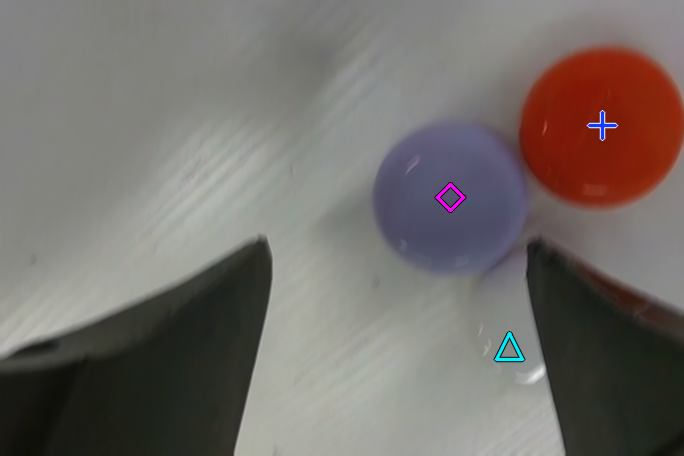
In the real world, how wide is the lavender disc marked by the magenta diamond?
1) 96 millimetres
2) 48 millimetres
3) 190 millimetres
2) 48 millimetres
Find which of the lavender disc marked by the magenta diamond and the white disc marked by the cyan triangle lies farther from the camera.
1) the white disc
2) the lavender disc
1) the white disc
